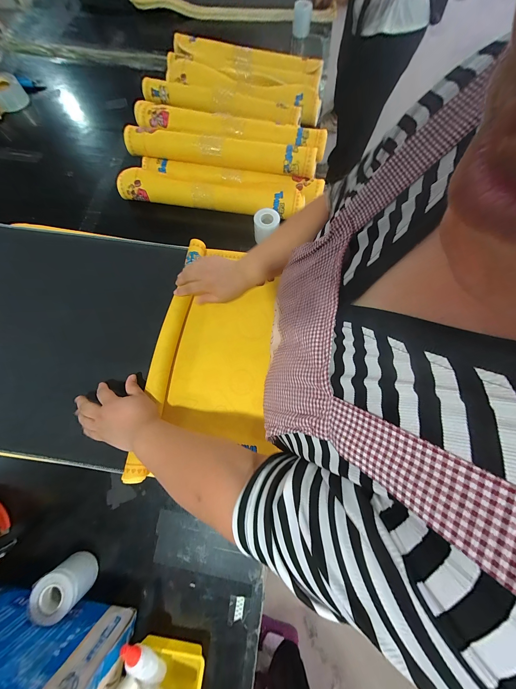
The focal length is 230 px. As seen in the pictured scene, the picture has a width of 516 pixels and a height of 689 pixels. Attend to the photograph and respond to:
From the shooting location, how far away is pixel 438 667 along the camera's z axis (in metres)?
0.110

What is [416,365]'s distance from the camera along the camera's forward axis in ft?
0.478

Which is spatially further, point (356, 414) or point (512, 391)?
point (356, 414)

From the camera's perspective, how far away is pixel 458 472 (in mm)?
112

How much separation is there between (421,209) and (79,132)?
1.123m

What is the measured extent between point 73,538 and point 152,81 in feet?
4.053

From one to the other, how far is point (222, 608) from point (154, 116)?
3.703 feet

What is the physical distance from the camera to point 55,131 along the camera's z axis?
0.811 meters

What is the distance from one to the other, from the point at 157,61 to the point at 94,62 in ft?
0.831

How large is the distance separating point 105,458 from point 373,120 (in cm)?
184.6

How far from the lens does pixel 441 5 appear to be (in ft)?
2.902

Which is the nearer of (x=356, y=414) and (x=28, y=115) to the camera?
(x=356, y=414)

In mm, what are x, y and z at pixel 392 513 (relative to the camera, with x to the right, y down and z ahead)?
(82, 102, 137)

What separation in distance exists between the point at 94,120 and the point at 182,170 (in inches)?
19.13

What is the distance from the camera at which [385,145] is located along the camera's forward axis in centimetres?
25.1

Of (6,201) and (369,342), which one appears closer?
(369,342)

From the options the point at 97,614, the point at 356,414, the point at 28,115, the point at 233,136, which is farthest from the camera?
the point at 28,115

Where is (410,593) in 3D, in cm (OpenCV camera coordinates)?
(7.8, 12.7, 11.6)

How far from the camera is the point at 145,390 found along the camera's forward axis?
1.418 feet

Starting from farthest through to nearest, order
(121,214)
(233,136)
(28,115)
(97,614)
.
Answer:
(28,115) → (121,214) → (233,136) → (97,614)

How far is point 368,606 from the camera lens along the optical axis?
138mm

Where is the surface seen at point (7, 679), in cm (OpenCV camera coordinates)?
(-30.8, 41.2, 27.9)

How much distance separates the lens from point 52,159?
72.8 cm
